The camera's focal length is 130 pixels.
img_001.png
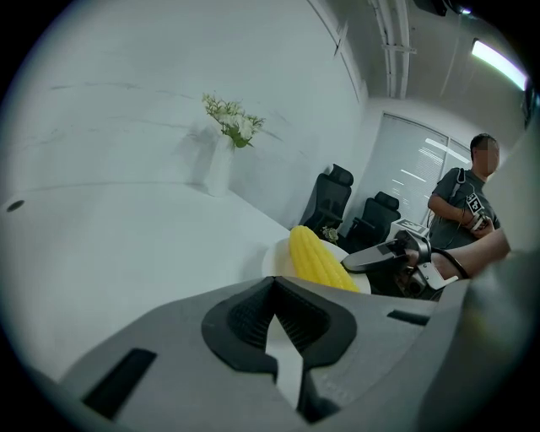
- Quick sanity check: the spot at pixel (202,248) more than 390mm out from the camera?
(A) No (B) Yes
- (A) No
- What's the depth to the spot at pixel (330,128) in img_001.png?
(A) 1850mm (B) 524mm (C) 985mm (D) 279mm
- (C) 985mm
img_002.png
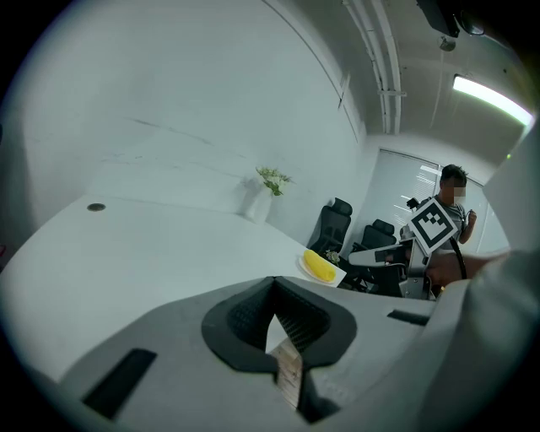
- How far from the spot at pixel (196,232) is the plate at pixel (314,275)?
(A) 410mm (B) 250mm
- (A) 410mm
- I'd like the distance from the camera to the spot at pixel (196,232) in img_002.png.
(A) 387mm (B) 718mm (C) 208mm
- (A) 387mm
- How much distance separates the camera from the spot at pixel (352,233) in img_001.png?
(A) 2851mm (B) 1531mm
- (B) 1531mm
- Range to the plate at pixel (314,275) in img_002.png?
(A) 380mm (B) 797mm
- (A) 380mm
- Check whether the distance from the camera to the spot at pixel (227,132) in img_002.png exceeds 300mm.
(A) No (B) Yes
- (B) Yes
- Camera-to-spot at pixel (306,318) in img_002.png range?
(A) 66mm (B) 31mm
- (A) 66mm
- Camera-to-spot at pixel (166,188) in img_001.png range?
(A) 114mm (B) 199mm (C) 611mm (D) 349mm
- (D) 349mm
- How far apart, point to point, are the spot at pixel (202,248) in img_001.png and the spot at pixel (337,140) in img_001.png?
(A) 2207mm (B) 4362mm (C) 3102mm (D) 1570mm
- (D) 1570mm
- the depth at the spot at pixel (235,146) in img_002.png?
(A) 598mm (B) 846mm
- (A) 598mm
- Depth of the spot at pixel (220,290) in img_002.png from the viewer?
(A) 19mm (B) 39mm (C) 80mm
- (C) 80mm
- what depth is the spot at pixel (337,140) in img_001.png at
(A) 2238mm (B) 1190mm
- (B) 1190mm
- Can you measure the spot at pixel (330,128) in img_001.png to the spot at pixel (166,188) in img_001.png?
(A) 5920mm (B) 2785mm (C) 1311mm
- (C) 1311mm
